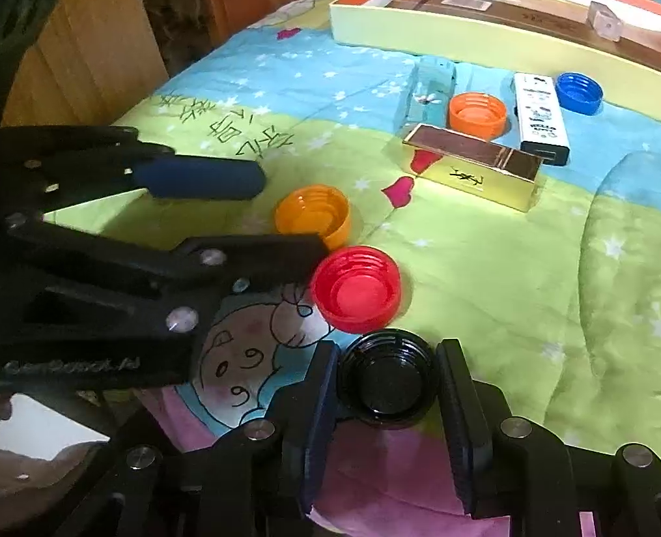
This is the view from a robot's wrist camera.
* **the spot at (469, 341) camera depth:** 12.7 centimeters
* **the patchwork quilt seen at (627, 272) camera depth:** 12.7 centimeters
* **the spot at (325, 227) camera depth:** 15.8 centimeters
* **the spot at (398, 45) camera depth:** 25.2 centimeters
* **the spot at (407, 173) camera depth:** 17.9 centimeters
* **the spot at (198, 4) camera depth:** 29.3 centimeters
